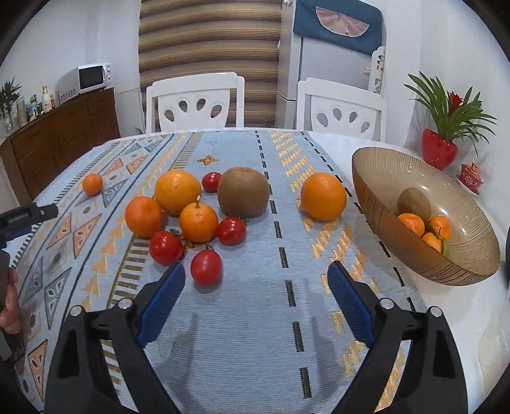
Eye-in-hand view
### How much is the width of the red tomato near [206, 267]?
About 3 centimeters

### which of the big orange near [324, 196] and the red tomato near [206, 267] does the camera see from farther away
The big orange

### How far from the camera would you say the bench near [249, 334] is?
About 13 centimeters

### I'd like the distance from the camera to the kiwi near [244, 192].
About 20 centimeters

